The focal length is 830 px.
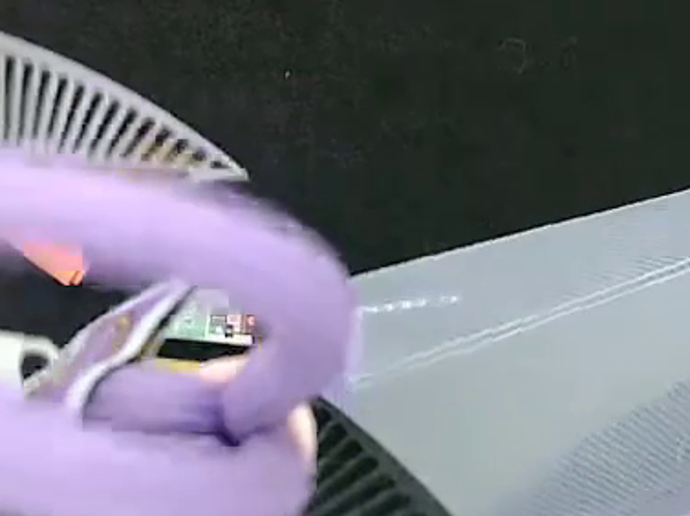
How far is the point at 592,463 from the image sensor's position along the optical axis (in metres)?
0.272

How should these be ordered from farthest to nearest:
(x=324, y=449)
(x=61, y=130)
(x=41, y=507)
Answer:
(x=61, y=130)
(x=324, y=449)
(x=41, y=507)

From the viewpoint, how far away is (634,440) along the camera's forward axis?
0.280 meters

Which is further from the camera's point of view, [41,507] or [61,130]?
[61,130]

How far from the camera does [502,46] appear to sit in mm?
310

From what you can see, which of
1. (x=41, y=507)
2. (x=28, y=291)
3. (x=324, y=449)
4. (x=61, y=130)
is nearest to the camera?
(x=41, y=507)

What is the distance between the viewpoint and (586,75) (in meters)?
0.316

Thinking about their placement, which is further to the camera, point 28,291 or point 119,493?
point 28,291

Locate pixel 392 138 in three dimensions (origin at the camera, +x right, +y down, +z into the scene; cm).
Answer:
(1.6, -4.2, 29.4)

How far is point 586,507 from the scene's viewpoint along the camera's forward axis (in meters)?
0.274

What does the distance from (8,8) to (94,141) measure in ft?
0.444

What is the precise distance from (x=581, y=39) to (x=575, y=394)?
0.437 ft

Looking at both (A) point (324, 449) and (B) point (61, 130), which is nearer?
(A) point (324, 449)

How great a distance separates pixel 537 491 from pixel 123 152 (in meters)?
0.169

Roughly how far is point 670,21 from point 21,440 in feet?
1.027

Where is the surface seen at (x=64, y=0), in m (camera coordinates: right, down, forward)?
(-0.094, -0.086, 0.273)

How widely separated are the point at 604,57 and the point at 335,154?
0.357ft

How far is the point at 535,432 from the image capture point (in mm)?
257

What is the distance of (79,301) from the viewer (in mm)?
259

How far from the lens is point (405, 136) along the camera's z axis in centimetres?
29.5

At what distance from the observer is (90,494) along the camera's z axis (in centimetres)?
7.7

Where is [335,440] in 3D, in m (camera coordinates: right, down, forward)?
(-0.001, 0.025, 0.112)

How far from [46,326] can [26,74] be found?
0.126 metres
